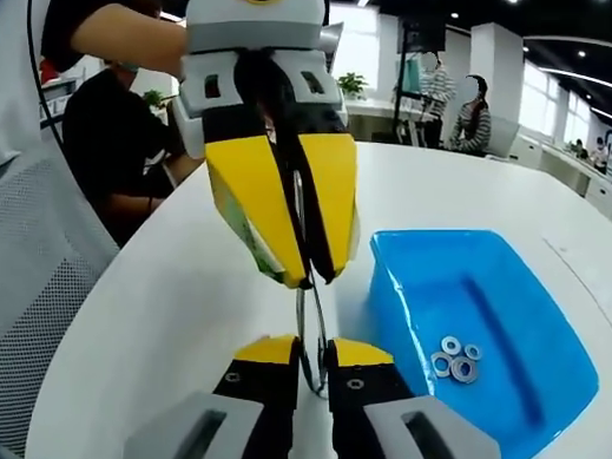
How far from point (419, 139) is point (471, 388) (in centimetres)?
234.6

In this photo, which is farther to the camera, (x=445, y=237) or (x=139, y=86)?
(x=139, y=86)

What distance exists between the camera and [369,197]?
0.337 metres

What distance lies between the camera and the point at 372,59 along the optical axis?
11.151 feet

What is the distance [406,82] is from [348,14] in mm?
2999

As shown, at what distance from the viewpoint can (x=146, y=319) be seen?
15.6 centimetres

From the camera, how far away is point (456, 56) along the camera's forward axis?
302.8 cm

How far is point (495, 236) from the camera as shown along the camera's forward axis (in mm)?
165

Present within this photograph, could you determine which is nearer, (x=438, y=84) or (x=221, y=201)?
(x=221, y=201)

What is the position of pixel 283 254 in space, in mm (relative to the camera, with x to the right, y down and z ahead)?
(-6, 6, 62)

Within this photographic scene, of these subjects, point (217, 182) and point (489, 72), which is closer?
point (217, 182)

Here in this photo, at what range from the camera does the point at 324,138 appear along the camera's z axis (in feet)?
0.268

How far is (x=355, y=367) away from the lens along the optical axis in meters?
0.080

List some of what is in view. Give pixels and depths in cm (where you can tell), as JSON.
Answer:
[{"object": "tweezers", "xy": [302, 315]}, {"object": "blue container", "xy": [527, 411]}, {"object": "washers", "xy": [456, 360], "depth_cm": 12.4}]

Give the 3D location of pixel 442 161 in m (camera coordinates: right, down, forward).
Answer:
(0.338, -0.169, 0.534)

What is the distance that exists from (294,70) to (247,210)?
8.6cm

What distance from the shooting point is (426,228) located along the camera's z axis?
27.3 centimetres

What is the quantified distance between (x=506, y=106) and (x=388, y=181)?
13.918ft
